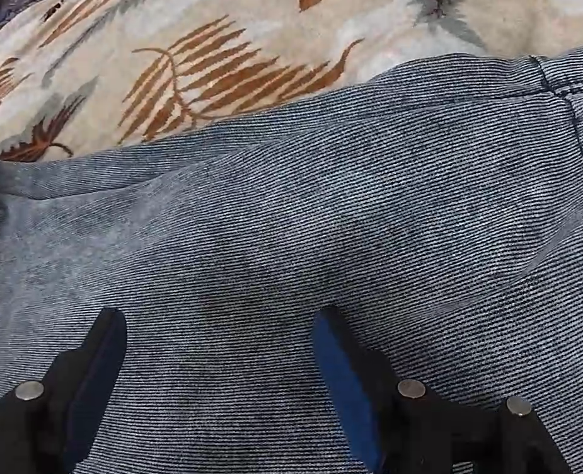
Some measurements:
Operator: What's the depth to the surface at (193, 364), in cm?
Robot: 12.2 cm
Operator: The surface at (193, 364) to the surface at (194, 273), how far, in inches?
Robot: 1.3 in
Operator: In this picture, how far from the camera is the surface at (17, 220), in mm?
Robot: 190 mm
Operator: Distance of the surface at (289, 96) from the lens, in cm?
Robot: 18.6 cm
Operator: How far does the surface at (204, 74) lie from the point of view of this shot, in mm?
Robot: 221 mm
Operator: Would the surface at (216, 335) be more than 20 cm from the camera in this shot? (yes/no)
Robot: no
